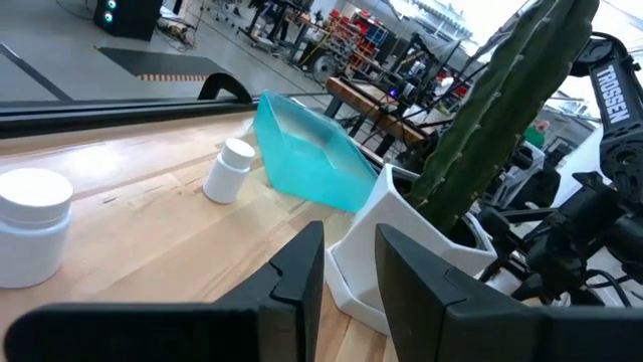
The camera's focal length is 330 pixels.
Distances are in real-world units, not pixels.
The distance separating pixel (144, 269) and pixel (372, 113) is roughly 1700 millimetres.
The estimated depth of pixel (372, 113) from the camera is 1847 millimetres.
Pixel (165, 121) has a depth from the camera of 485 millimetres.
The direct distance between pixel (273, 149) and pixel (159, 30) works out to 4357 millimetres.
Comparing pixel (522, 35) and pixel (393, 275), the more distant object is pixel (522, 35).
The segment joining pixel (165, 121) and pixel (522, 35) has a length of 459 millimetres.
